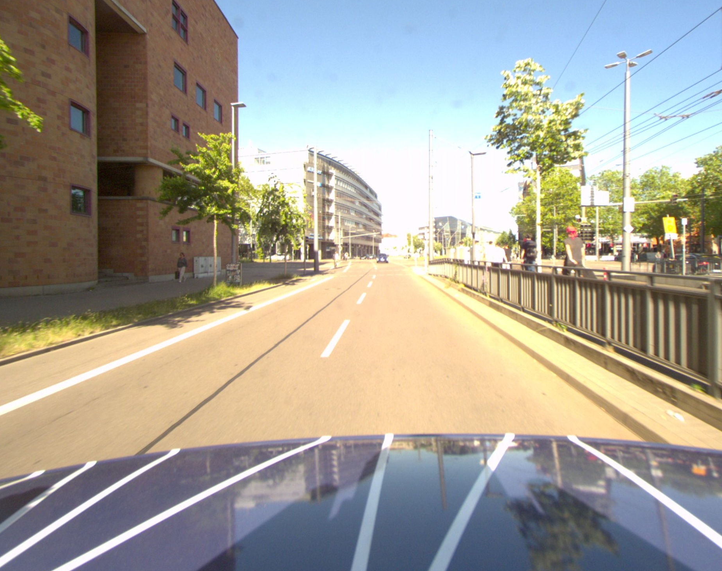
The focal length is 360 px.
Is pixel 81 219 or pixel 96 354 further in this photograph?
pixel 81 219

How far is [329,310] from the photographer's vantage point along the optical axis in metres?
11.1

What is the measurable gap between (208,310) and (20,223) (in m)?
7.53

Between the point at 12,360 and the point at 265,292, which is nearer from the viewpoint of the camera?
the point at 12,360

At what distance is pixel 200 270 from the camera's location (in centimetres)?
2407

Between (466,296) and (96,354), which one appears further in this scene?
(466,296)

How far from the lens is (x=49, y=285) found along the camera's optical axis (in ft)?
46.8

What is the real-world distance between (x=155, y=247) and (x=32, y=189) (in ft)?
22.0

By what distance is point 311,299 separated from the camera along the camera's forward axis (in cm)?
1422

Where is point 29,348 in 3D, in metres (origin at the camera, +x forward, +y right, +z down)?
(7.12, -5.92, 1.10)

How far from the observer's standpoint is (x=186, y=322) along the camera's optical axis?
10017mm

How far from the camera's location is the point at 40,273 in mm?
13982

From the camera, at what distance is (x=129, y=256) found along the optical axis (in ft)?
64.1

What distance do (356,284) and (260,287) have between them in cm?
499

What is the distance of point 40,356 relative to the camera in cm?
691

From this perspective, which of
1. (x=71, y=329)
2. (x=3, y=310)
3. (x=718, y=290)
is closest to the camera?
(x=71, y=329)

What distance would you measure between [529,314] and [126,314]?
35.0 feet

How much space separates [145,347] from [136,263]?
47.0ft

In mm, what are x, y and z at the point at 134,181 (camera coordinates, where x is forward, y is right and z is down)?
(24139, -14583, -6857)

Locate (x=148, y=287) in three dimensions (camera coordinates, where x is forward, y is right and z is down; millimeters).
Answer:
(18398, -10174, 30)

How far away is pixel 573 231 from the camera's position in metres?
72.7

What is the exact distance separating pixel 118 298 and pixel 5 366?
29.1 ft

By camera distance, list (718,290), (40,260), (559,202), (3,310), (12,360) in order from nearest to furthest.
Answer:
(12,360)
(3,310)
(718,290)
(40,260)
(559,202)
